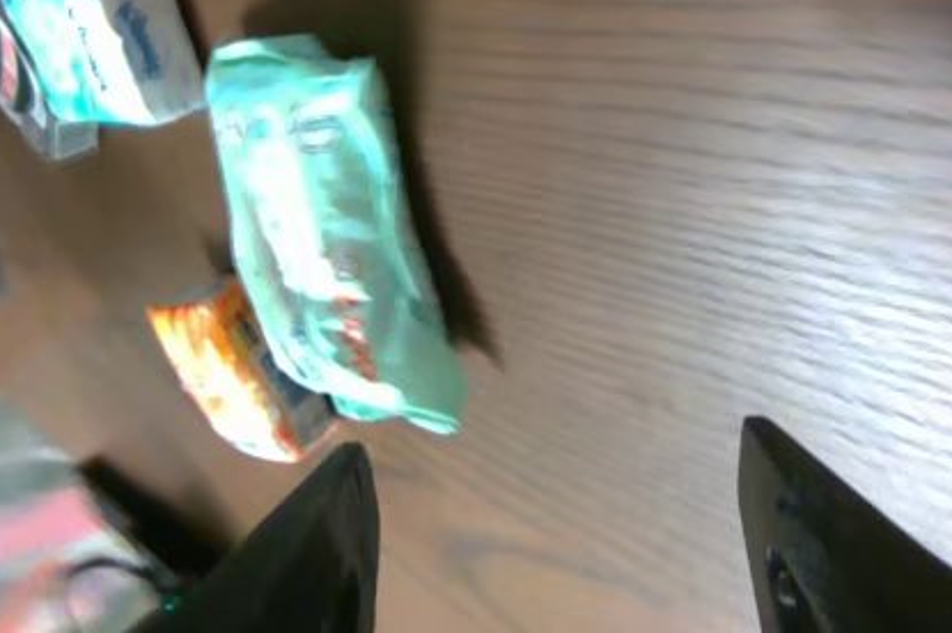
> In a horizontally flipped print of this photo, which half, left or right, should you tell a friend to check for the teal packet at (x=329, y=258)?
right
> If someone wants the gripper to touch the teal packet at (x=329, y=258), which way, right or left, should they move it in the camera's view?
left
